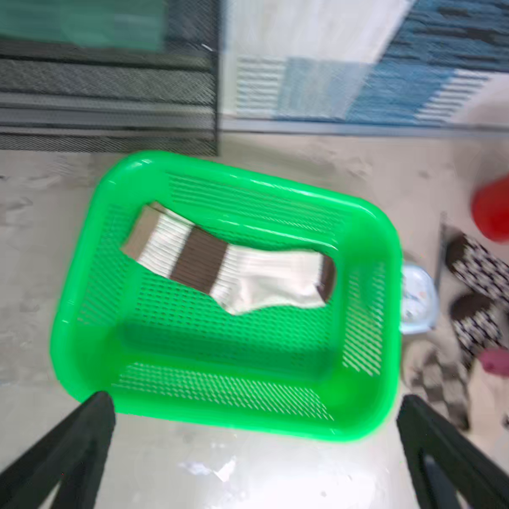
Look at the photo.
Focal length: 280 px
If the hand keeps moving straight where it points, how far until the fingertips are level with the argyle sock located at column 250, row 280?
The argyle sock located at column 250, row 280: 27 cm.
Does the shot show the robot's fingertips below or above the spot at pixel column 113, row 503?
In the shot, the robot's fingertips are above the spot at pixel column 113, row 503.
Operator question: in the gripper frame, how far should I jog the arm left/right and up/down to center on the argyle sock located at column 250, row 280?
You'd move 2 cm to the left and 13 cm down.
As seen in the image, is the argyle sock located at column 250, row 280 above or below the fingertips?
The argyle sock located at column 250, row 280 appears above the fingertips in the image.
